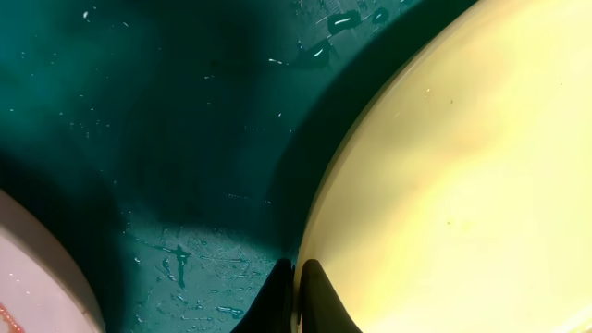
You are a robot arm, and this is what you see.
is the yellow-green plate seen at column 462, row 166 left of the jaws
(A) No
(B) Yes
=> (A)
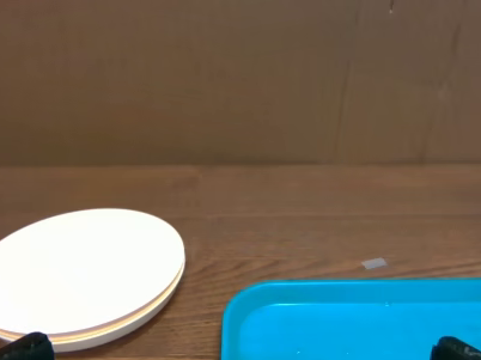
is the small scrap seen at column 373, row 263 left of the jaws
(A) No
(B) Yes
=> (A)
